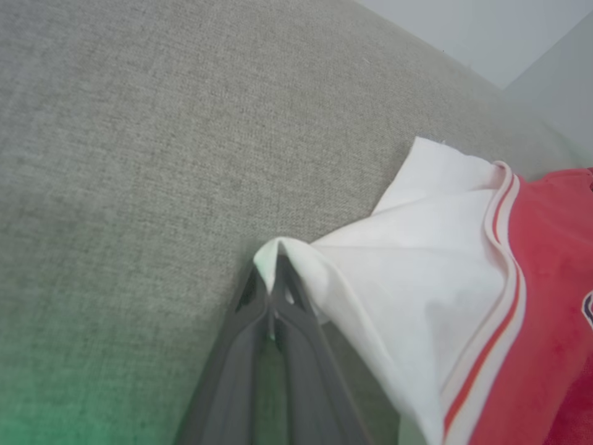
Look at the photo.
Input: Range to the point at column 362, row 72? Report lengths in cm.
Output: About 16.3 cm from the camera.
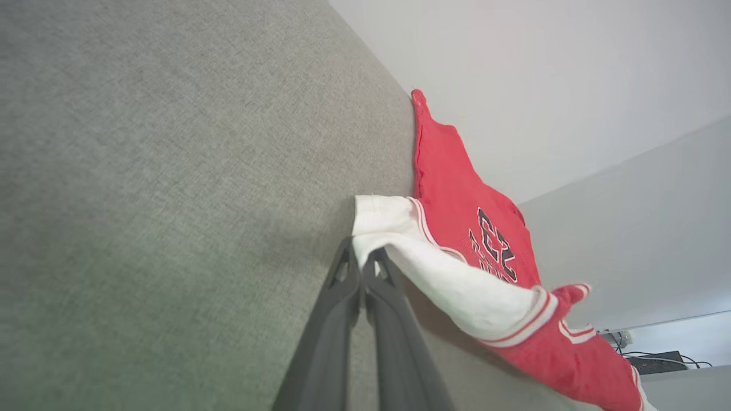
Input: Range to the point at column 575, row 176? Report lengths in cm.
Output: About 70.9 cm from the camera.
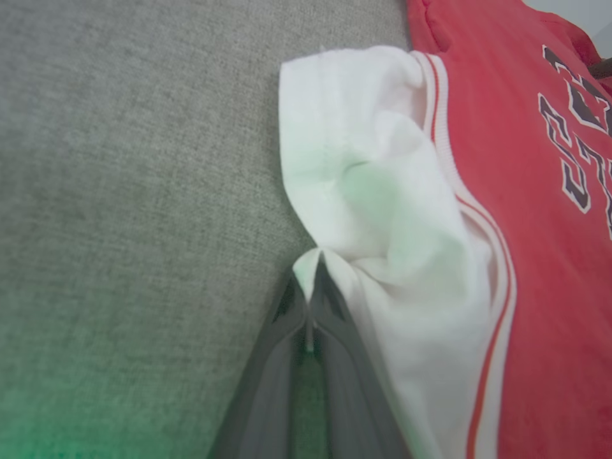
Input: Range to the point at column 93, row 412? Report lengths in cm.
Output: About 6.6 cm from the camera.
